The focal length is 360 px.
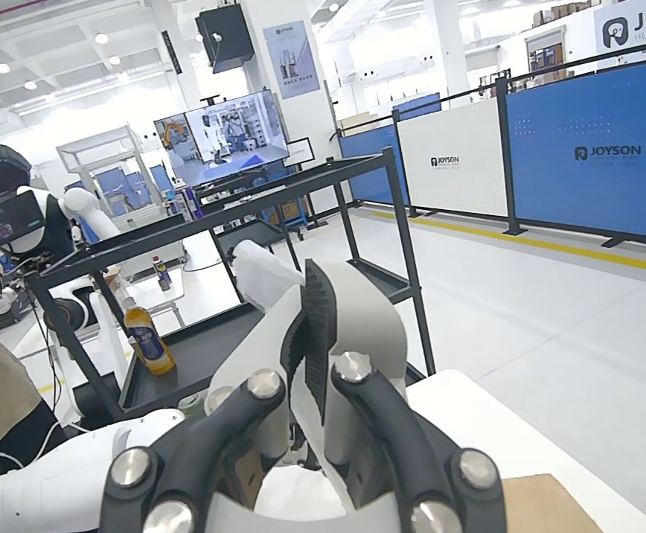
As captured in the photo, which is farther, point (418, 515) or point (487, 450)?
point (487, 450)

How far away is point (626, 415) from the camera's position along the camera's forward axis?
1.226 metres

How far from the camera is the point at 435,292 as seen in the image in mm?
2341

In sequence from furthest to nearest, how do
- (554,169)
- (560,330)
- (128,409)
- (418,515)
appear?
1. (554,169)
2. (560,330)
3. (128,409)
4. (418,515)

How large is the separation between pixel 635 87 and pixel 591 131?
31.4 cm

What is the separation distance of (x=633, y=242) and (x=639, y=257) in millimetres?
220

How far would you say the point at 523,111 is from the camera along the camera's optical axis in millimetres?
2354

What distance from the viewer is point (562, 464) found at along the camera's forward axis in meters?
0.553

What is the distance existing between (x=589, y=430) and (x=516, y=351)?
1.535ft

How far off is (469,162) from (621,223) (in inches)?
44.52

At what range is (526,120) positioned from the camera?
7.744 ft

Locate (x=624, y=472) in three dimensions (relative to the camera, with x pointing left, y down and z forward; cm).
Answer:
(-91.2, 63.1, 105.8)

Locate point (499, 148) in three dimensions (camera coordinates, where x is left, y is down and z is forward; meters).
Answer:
(-1.261, -0.825, 2.609)

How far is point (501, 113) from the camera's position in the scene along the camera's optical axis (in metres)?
2.499

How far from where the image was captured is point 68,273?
677 mm

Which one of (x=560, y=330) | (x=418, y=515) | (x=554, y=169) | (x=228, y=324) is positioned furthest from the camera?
(x=554, y=169)

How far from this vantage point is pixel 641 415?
1.206 metres

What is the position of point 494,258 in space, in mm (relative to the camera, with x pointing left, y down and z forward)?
(-1180, -22, 2541)

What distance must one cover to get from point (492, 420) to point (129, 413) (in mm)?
729

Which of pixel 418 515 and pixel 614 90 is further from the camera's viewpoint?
pixel 614 90

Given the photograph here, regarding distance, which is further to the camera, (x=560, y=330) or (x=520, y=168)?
(x=520, y=168)

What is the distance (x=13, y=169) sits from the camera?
1335 millimetres

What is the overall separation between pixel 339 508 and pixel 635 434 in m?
1.161
